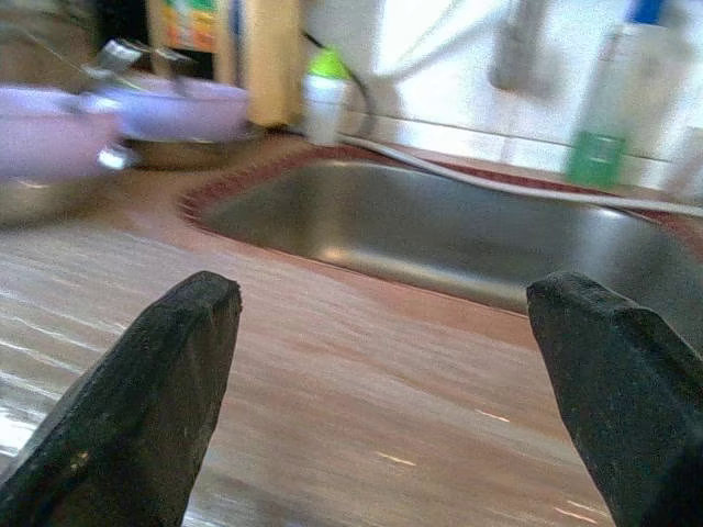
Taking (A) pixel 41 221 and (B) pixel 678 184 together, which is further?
(B) pixel 678 184

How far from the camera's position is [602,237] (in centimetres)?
48.5

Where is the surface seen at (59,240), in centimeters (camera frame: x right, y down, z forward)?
(-16.3, -1.0, 24.8)

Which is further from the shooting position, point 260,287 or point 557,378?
point 260,287

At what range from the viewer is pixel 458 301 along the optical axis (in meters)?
0.232

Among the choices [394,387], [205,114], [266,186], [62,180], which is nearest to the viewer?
[394,387]

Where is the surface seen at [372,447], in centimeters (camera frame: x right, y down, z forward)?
(0.7, 5.9, 13.7)

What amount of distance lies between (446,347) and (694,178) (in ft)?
1.465

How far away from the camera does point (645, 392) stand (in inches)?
2.56

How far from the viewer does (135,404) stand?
0.058 metres

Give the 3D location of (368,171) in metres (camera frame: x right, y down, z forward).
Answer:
(0.024, -0.110, 0.563)

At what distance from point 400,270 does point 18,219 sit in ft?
1.388

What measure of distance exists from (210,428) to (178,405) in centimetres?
1.8

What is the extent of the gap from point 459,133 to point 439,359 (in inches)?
18.99

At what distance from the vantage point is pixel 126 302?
0.652 ft

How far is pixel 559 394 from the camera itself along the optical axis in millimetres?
90

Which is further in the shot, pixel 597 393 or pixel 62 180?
pixel 62 180

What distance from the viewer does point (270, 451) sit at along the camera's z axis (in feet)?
0.436

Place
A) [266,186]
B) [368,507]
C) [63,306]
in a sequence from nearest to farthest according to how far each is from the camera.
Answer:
1. [368,507]
2. [63,306]
3. [266,186]

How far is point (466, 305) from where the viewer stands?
228 mm

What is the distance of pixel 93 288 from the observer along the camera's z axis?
20.7cm

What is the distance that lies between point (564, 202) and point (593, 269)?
0.084 metres

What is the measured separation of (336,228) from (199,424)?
51.2 centimetres
